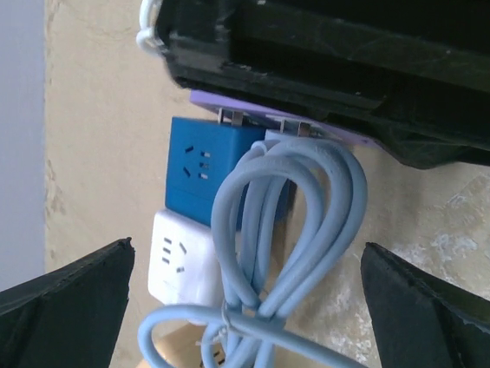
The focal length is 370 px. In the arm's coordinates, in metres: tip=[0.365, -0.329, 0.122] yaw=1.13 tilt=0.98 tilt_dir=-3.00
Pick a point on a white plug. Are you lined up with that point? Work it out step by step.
White plug: at (184, 277)
Spot straight below the gripper: (359, 219)
Gap right in the image ≈ -0.070 m
Gap up in the image ≈ -0.031 m
Image right, in the arm's axes = (cos(yaw), sin(yaw)) = (cos(1.13), sin(1.13)) = (0.427, 0.904)
Image up, in the arm's axes = (-sin(yaw), cos(yaw)) = (-0.904, 0.427)
Move = gap right * image right + gap up * image up = -0.070 * (0.427, 0.904) + (-0.031) * (-0.904, 0.427) = (-0.002, -0.077) m
Target = tip + move = (0.365, -0.329) + (-0.002, -0.077) = (0.363, -0.406) m
Distance to move = sqrt((-0.002)^2 + (-0.077)^2) = 0.077 m
Lined up (within 0.02 m)? 0.077 >= 0.02, so no
